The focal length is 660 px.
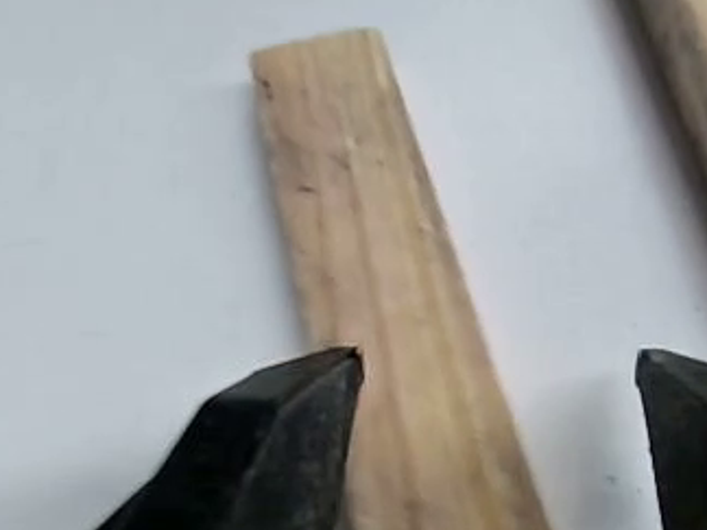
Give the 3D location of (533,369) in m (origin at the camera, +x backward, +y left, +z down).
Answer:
(-0.110, -0.031, 0.018)

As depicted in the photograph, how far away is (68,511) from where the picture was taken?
11.3 cm

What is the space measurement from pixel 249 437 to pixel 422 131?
0.084 metres

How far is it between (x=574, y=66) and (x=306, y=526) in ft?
0.364

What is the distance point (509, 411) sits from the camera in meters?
0.098

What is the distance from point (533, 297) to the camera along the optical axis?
116mm

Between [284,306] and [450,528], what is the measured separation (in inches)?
2.01

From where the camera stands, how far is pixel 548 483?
10.2 centimetres

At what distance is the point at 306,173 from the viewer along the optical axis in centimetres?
12.5

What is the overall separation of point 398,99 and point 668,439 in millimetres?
81

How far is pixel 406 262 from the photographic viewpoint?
0.113 metres

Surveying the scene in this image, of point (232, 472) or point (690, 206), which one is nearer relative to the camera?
point (232, 472)

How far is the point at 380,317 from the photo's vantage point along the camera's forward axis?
4.32 inches

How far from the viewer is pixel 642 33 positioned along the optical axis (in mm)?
141

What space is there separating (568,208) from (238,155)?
0.219 ft

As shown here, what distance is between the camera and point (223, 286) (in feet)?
0.420

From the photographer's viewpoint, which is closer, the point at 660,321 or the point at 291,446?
the point at 291,446

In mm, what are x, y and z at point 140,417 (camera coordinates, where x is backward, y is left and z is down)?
(-119, 35, 26)

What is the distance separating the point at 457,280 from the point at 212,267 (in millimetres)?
47

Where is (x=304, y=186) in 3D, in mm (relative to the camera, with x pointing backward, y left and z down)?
(-125, 8, -14)
